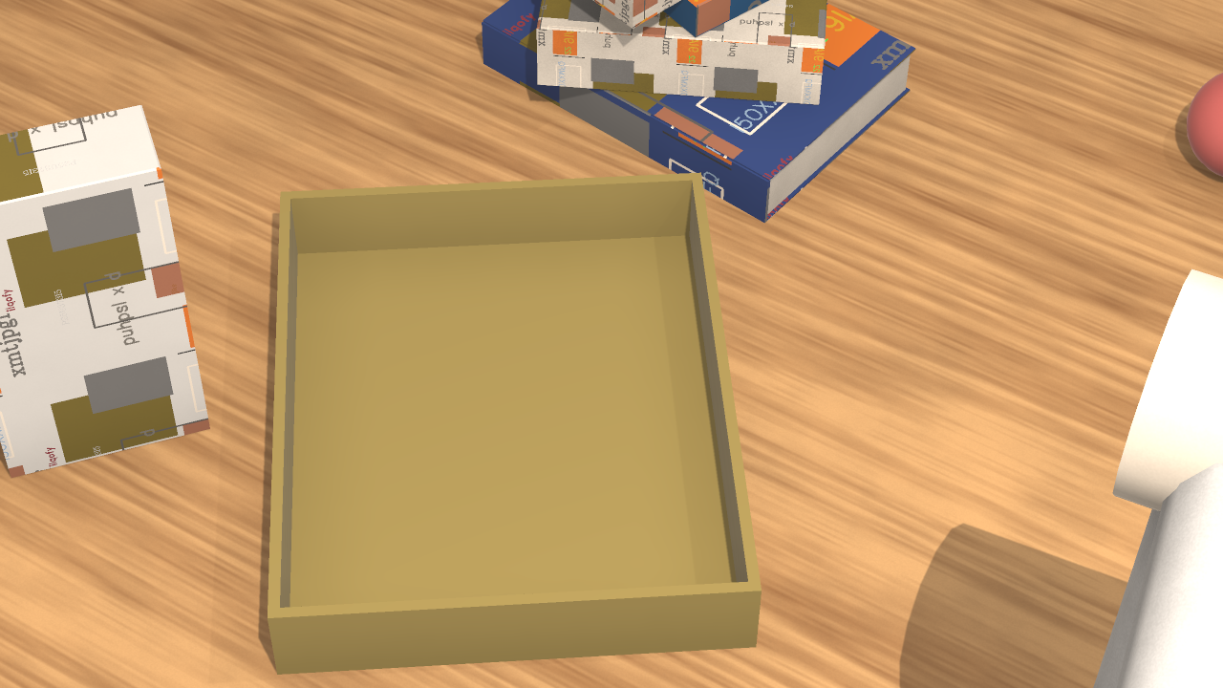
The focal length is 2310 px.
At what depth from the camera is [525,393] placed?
1.079 m

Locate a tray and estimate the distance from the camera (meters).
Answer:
[504,428], 1.064 meters

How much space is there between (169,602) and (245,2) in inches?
15.88

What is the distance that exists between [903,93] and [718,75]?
0.117 m

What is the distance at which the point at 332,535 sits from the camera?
1022mm

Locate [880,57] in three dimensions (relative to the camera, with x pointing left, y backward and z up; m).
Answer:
(-0.140, -1.199, 0.149)

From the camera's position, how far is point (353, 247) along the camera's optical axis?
1137 millimetres

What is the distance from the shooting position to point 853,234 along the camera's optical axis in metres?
1.155

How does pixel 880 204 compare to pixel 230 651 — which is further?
pixel 880 204

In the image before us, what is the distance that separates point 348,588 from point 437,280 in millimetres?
187

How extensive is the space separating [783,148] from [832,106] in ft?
0.135

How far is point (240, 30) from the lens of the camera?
4.117ft

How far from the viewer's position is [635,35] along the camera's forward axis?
3.777 feet

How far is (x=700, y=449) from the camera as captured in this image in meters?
1.057

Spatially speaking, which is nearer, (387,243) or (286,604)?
(286,604)

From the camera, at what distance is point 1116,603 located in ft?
3.298

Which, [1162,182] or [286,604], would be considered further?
[1162,182]

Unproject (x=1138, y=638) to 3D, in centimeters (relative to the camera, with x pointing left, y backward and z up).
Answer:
(-14.0, -61.5, -7.9)
